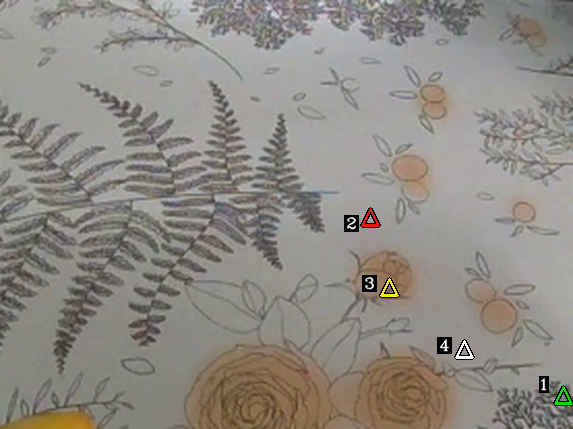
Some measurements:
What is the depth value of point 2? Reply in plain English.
27.0 centimetres from the camera.
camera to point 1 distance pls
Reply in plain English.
Maybe 24.1 centimetres.
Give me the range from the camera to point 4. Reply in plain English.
24.7 centimetres.
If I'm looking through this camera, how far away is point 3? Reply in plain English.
Approximately 25.7 centimetres.
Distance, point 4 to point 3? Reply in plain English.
Somewhere around 3.0 centimetres.
